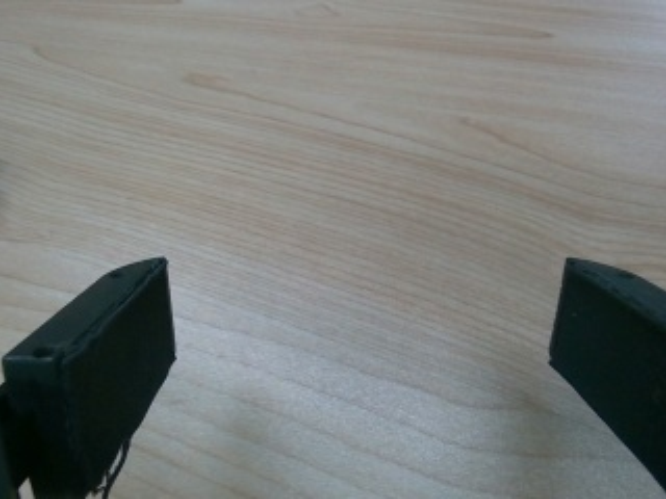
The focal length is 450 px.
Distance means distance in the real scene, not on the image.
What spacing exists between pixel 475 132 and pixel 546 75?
0.04 metres

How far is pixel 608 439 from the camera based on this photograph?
10.7cm

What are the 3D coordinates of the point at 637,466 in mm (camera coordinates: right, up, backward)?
(69, -50, -104)

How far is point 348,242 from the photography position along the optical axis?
0.467ft

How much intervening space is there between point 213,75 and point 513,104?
0.12 metres

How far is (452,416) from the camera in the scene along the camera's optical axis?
11.3 centimetres

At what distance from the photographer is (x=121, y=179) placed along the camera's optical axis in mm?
166

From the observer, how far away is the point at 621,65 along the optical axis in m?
0.17

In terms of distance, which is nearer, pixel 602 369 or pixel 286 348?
pixel 602 369

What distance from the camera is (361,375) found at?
120mm

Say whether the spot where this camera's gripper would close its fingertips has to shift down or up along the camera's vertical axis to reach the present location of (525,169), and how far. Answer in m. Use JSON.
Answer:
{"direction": "up", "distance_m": 0.033}

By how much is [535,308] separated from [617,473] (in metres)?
0.04

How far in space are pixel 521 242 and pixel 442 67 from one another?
85 mm

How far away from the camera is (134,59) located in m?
0.20

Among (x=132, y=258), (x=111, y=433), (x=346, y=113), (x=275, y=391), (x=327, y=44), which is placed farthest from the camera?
(x=327, y=44)

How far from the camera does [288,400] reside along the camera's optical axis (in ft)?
0.39

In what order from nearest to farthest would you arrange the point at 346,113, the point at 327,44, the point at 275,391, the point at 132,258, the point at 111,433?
1. the point at 111,433
2. the point at 275,391
3. the point at 132,258
4. the point at 346,113
5. the point at 327,44

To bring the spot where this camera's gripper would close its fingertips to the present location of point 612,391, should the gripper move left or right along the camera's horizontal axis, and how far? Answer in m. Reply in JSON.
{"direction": "right", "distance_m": 0.042}

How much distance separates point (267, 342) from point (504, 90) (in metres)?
0.13

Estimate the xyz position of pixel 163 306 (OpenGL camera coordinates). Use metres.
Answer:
(-0.033, -0.011, -0.088)

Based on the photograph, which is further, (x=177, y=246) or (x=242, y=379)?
(x=177, y=246)

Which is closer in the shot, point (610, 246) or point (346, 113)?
point (610, 246)

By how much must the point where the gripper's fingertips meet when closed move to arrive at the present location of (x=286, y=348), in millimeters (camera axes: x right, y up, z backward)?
(-20, -21, -13)

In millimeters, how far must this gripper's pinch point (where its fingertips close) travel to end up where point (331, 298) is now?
22

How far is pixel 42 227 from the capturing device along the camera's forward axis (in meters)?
0.16

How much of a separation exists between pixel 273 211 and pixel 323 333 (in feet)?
0.15

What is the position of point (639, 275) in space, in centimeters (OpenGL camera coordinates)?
(8.6, -0.7, -12.7)
